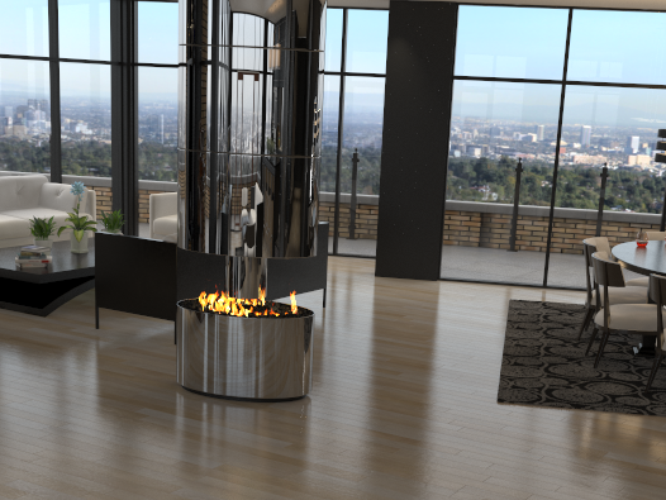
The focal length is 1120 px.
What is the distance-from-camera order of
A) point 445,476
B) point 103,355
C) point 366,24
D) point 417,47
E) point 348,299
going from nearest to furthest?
point 445,476 → point 103,355 → point 348,299 → point 417,47 → point 366,24

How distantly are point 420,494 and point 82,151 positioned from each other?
335 inches

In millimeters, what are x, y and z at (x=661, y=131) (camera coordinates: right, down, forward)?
(2661, -949, 9225)

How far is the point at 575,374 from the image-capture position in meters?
7.82

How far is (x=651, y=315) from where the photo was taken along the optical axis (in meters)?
7.88

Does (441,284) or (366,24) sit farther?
(366,24)

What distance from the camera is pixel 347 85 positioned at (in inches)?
505

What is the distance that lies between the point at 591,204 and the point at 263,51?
225 inches

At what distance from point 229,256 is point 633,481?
275cm

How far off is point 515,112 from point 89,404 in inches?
244

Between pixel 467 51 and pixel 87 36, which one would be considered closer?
pixel 467 51

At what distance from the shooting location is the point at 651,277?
7.34m

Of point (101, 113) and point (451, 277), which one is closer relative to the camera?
point (451, 277)

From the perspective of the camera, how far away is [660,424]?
669 cm

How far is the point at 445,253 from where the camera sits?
11.7 m

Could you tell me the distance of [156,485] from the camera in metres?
5.28

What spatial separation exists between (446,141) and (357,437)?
574cm

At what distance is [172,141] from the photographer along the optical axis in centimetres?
1331

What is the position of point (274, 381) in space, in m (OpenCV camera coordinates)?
(-0.36, 0.80, 6.76)

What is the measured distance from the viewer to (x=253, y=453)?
5.81 metres

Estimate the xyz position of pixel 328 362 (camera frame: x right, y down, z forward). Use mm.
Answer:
(-32, 799, 7894)

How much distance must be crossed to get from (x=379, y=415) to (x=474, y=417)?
0.58m

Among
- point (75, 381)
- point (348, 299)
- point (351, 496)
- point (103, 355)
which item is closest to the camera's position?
point (351, 496)
